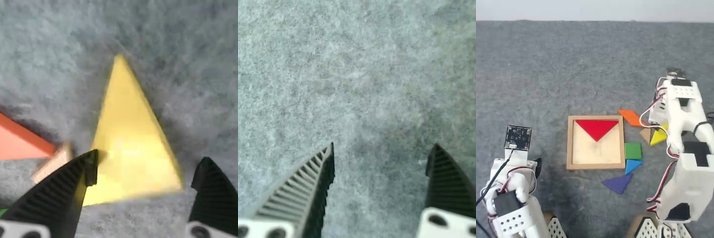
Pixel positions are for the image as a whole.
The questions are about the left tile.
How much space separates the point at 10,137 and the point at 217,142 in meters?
0.10

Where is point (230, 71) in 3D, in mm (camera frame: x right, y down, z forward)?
(47, -20, 99)

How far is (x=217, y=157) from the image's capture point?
0.404 feet

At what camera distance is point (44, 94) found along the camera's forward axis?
104 mm

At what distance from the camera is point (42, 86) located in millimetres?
102

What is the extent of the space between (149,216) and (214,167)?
0.203 feet

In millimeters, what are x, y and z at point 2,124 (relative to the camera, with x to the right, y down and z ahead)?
(-57, 3, 107)

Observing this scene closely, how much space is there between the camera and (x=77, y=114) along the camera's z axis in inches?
4.32

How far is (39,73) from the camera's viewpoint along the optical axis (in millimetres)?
99

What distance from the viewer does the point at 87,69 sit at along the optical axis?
9.8cm

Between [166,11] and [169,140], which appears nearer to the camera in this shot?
[166,11]

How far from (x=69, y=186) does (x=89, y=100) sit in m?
0.04

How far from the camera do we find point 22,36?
3.57 inches

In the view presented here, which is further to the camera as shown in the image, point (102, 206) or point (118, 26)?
point (102, 206)

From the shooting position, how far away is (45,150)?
0.12m

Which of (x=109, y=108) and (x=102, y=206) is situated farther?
(x=102, y=206)
